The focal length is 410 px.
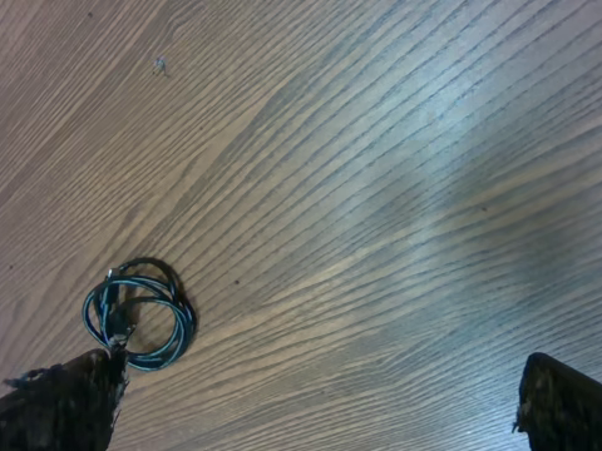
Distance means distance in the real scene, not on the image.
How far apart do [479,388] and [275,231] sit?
6.74 inches

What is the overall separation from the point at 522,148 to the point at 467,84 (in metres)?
0.048

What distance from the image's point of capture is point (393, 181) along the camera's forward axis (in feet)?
0.830

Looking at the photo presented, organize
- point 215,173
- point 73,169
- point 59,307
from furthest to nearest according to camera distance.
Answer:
point 59,307
point 73,169
point 215,173

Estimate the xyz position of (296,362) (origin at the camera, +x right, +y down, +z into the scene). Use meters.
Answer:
(-0.003, 0.103, 0.304)

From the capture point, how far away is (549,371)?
0.082m

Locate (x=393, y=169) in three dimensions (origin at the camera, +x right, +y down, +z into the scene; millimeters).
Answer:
(58, -35, 252)

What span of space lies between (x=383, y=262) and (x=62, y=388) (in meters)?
0.212

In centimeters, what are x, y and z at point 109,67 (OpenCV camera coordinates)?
(-14.7, -12.3, 32.2)

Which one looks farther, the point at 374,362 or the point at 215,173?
the point at 215,173

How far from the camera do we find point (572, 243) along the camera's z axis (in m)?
0.220

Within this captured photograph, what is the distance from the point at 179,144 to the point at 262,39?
99 millimetres

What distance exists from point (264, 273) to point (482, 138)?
17.3cm

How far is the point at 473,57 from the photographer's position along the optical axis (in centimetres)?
22.3

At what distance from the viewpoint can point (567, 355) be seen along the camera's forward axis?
0.231 metres

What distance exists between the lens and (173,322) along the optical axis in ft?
1.128

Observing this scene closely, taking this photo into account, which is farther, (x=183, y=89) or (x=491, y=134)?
(x=183, y=89)

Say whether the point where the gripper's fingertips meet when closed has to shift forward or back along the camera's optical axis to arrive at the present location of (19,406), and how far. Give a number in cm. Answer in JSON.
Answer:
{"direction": "back", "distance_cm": 2.7}

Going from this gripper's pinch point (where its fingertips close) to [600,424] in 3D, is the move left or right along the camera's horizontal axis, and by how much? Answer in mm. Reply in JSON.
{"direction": "right", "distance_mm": 46}

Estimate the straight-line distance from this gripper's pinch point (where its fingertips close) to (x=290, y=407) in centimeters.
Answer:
24.4

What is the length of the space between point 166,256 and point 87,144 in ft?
0.377

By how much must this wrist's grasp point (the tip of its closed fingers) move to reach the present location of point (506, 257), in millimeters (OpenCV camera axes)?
(117, -15, 140)

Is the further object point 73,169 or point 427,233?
point 73,169

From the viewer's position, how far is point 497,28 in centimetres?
21.6

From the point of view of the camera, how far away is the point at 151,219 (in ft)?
1.092

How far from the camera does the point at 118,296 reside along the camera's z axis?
1.172 feet

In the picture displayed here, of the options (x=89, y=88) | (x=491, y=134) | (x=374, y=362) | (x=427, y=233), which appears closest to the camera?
(x=491, y=134)
